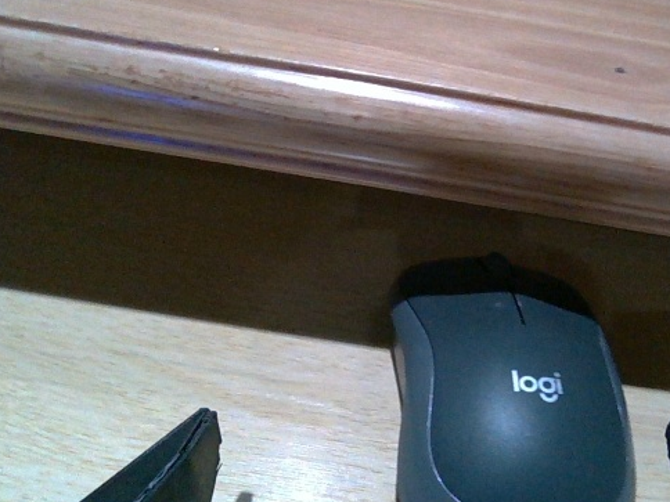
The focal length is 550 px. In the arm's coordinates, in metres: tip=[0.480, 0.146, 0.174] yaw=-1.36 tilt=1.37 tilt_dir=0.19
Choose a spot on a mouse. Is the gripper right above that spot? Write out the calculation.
Mouse: at (511, 432)
Where the gripper would land: (418, 496)
Gap right in the picture: about 0.019 m
Gap up in the picture: about 0.010 m
Picture right, in the arm's axes = (cos(yaw), sin(yaw)) = (cos(-1.36), sin(-1.36)) = (0.209, -0.978)
Picture up, in the arm's axes = (-sin(yaw), cos(yaw)) = (0.978, 0.209)
Move = gap right * picture right + gap up * picture up = 0.019 * (0.209, -0.978) + 0.010 * (0.978, 0.209) = (0.014, -0.016) m
Goal = tip + move = (0.480, 0.146) + (0.014, -0.016) = (0.494, 0.130) m
Distance to move = sqrt(0.014^2 + (-0.016)^2) = 0.021 m
Lined up (within 0.02 m)? 0.021 >= 0.02, so no
